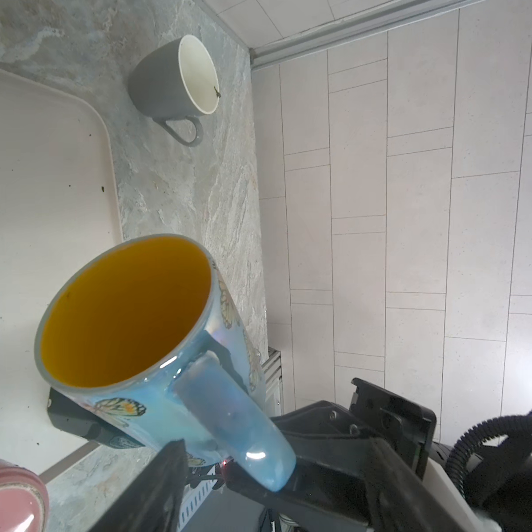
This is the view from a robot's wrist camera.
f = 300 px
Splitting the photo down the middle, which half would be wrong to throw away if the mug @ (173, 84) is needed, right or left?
Left

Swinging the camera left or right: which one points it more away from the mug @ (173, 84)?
Right

